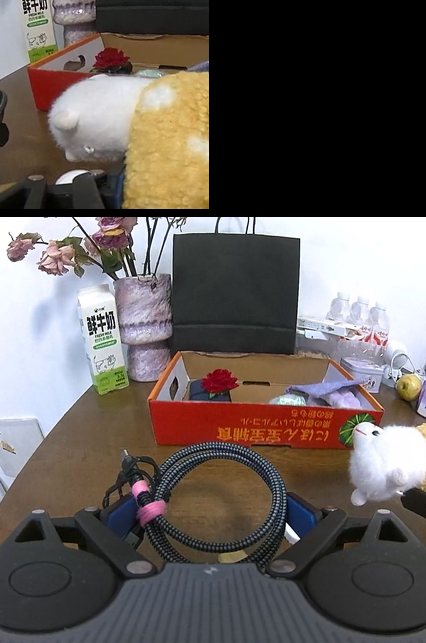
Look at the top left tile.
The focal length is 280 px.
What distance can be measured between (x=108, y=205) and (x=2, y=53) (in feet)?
3.107

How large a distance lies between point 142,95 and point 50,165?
0.203 m

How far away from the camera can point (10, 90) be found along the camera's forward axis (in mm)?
545

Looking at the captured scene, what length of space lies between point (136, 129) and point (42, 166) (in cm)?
21.2

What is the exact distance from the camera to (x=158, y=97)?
0.127 meters

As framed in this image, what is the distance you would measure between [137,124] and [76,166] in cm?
18.8

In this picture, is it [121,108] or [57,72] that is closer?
[121,108]

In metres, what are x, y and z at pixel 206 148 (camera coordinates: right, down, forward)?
(0.038, 0.017, 0.099)

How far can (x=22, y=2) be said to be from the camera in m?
0.587

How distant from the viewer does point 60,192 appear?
0.096 metres

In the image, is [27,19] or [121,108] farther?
[27,19]

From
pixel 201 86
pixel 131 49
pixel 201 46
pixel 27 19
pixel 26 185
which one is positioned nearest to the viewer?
pixel 26 185

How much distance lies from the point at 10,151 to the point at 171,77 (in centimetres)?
27.0

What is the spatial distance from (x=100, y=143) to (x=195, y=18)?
1.362 feet

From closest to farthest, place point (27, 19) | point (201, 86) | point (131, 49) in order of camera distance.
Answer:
point (201, 86), point (131, 49), point (27, 19)

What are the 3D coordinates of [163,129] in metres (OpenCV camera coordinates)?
(0.024, 0.010, 0.113)

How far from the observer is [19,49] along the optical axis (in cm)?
88.8

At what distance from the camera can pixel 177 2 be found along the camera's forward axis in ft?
1.588

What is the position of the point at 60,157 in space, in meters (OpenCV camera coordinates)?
(-0.053, 0.061, 0.318)

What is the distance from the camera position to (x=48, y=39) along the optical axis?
631 mm

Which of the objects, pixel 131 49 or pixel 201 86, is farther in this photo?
pixel 131 49

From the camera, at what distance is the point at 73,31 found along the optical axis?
62.3cm

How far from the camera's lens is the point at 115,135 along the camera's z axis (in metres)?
0.139
